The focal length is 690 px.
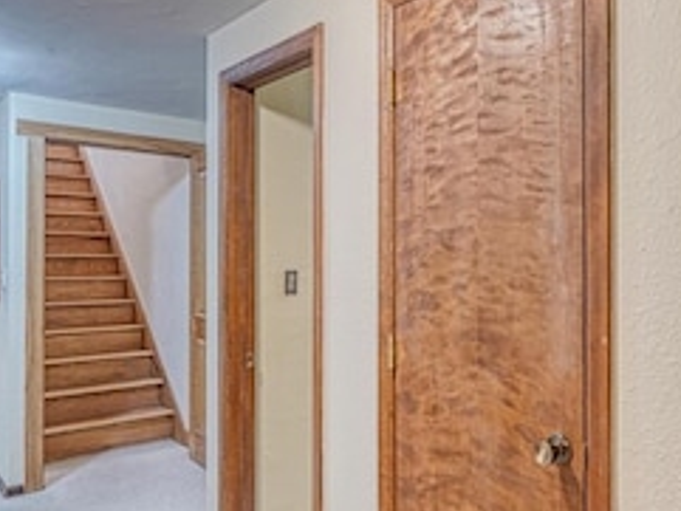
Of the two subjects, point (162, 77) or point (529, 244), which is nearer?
point (529, 244)

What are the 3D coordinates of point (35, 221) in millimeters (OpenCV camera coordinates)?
(-1634, -182, 4112)

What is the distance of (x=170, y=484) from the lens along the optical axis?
4187 mm

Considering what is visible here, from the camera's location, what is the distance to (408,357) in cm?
183

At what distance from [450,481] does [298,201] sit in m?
1.57

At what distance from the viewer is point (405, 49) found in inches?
72.8

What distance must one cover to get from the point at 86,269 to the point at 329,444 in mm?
4307

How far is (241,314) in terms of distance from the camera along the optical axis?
2.76 m

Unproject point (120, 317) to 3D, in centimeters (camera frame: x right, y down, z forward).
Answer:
(-165, 50, 571)

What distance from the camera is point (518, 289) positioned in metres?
1.51

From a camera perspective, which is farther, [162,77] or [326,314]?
[162,77]

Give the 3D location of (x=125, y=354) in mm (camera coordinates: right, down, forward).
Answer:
(-1532, 747, 5429)

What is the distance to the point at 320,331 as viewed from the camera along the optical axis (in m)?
2.18

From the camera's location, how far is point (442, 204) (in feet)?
5.62

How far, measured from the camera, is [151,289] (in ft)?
18.4

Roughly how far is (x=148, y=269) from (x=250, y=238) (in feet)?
10.2

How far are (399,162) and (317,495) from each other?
3.56 feet

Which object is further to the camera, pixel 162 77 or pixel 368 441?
pixel 162 77

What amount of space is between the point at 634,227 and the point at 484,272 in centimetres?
41

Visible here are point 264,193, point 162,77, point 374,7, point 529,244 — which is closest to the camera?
point 529,244

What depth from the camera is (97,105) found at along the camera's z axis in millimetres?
4285

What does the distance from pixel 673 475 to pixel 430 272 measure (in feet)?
2.50

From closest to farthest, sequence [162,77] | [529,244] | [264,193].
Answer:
[529,244]
[264,193]
[162,77]
